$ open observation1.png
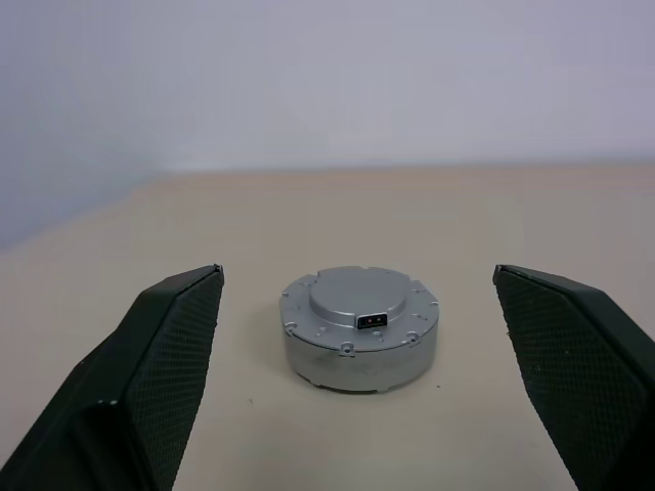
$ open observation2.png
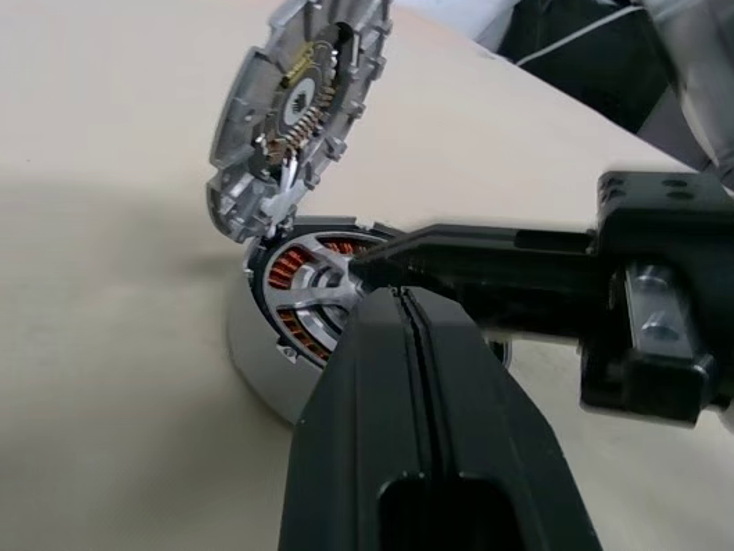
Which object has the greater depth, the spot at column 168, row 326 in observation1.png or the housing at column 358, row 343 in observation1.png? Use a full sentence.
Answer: Checking the spot at column 168, row 326 in observation1.png against the housing at column 358, row 343 in observation1.png, the farther from the camera turns out to be the housing at column 358, row 343 in observation1.png.
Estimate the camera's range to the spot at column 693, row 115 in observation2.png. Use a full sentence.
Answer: The spot at column 693, row 115 in observation2.png appears at a camera distance of 0.113 metres.
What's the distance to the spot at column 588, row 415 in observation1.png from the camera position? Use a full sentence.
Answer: The distance between the lens and the spot at column 588, row 415 in observation1.png is 0.068 metres.
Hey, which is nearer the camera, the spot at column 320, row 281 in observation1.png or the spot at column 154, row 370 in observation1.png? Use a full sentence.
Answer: In the depth comparison of the spot at column 320, row 281 in observation1.png and the spot at column 154, row 370 in observation1.png, the closer one is the spot at column 154, row 370 in observation1.png.
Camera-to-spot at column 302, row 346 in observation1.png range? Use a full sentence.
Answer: From where the picture was taken, the spot at column 302, row 346 in observation1.png is about 0.206 metres away.
